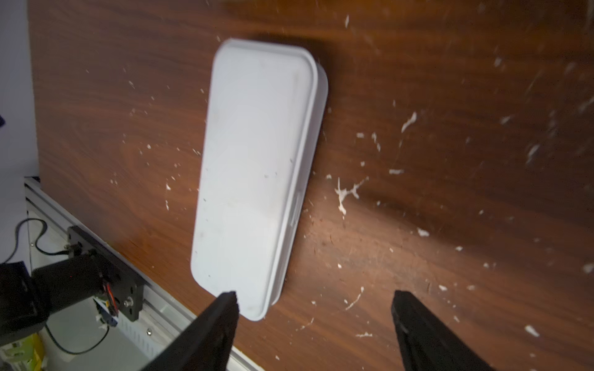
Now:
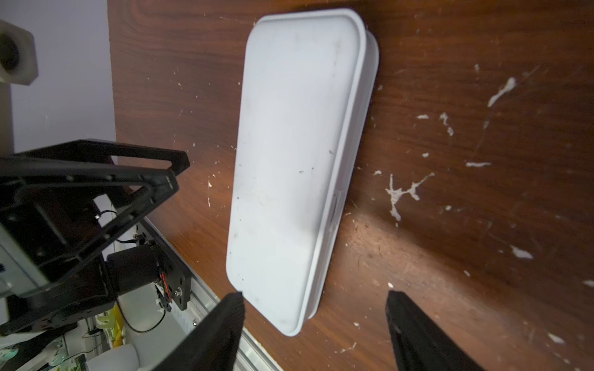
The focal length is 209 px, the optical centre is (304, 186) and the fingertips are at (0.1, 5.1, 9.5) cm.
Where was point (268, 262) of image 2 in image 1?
[235, 257]
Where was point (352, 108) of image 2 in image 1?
[308, 127]
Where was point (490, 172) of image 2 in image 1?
[403, 177]
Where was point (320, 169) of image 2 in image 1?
[283, 174]
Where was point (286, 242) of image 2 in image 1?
[252, 238]
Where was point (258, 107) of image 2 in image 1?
[225, 119]
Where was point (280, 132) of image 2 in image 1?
[247, 142]
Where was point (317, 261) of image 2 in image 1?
[280, 252]
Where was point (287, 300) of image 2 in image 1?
[253, 288]
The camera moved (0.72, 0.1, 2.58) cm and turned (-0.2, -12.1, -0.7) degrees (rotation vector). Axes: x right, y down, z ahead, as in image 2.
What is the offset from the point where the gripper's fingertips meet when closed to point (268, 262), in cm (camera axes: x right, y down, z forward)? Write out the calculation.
Same point in image 1: (235, 257)
Lens distortion: small
With the camera's turn undone = (235, 257) rotated by (0.2, 12.1, 0.7) degrees = (281, 252)
Parallax in x = 281 - 268 = 13 px
Pixels from centre = 281 - 304 = -23 px
Depth = (focal length * move right - pixels from centre * move ahead) / parallax = (209 * 0.72 - (-23) * 2.58) / 13 = (150.48 - (-59.34)) / 13 = 209.82 / 13 = 16.1 cm
Right of the camera: about -2.8 cm
Down from the camera: about 5.5 cm
Offset = (right, down, depth) - fingertips = (-2.8, 5.5, 16.1) - (0.1, 5.1, 9.5) = (-2.9, 0.4, 6.6) cm
Between the fingers? no
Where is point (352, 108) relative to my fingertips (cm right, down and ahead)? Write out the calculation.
Same point in image 1: (308, 127)
Lens distortion: small
With the camera's turn undone = (308, 127) rotated by (0.2, 12.1, 0.7) degrees = (354, 125)
Parallax in y = 125 - 108 = 17 px
Pixels from centre = 125 - 186 = -61 px
Depth = (focal length * move down - pixels from centre * move ahead) / parallax = (209 * 0.1 - (-61) * 2.58) / 17 = (20.9 - (-157.38)) / 17 = 178.28 / 17 = 10.5 cm
Right of the camera: about 2.4 cm
Down from the camera: about -3.7 cm
Offset = (right, down, depth) - fingertips = (2.4, -3.7, 10.5) - (0.1, 5.1, 9.5) = (2.3, -8.8, 1.0) cm
Between the fingers? no
